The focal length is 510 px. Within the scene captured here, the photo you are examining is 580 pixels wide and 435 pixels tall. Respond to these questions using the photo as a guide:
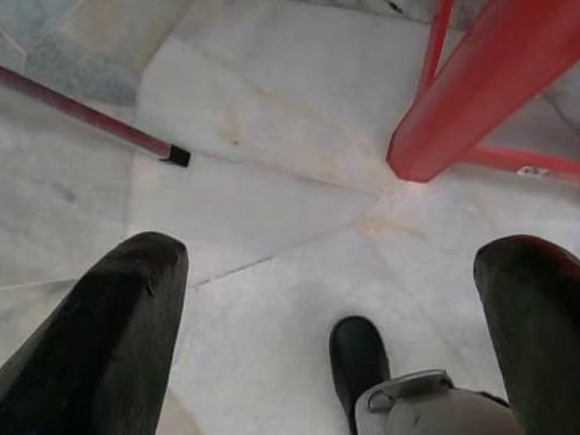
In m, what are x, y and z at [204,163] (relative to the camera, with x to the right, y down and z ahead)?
(-0.114, -0.072, 0.685)

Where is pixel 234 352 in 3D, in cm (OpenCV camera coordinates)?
(-7.1, 17.4, 65.0)

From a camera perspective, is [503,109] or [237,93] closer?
[503,109]

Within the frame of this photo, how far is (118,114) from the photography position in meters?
0.70

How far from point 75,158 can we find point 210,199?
194mm

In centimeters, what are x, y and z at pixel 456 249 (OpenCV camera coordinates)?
(21.9, 4.2, 66.0)

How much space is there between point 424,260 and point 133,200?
39.3cm

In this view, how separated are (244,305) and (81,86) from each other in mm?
377

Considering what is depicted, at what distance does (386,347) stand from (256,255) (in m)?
0.21

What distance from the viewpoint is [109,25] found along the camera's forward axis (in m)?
0.72

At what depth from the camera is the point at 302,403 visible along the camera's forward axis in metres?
0.64

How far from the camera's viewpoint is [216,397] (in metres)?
0.64

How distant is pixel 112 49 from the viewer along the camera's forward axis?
71.3cm

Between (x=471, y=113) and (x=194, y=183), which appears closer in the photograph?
(x=471, y=113)

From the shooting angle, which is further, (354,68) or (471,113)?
(354,68)

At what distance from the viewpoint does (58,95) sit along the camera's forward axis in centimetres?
53.9

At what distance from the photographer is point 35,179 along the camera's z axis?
2.261 ft

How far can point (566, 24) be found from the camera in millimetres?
321

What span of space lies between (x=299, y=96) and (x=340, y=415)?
423 mm

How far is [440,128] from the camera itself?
20.41 inches

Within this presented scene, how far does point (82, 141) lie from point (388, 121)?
1.364 feet
